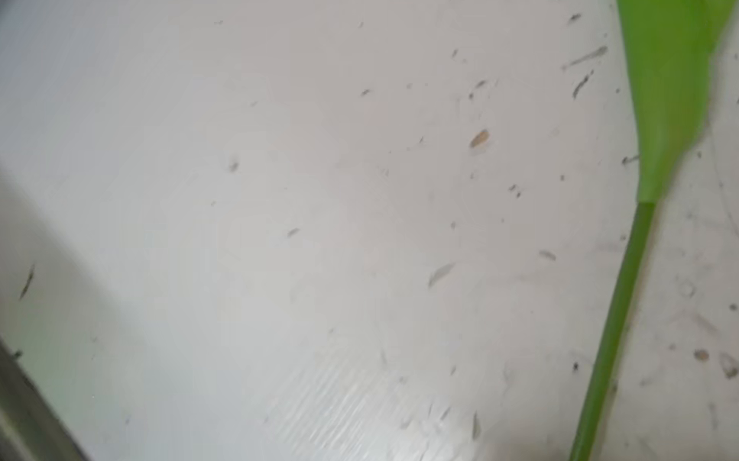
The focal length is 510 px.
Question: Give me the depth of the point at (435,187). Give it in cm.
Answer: Somewhere near 15.5 cm.

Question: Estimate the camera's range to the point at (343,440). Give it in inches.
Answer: It's about 5.9 in away.

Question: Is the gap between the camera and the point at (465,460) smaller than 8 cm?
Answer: No

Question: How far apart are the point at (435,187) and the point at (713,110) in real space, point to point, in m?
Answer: Roughly 0.079 m.

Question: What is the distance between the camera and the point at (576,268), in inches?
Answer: Estimated at 5.1 in.

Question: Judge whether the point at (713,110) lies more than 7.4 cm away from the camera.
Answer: Yes

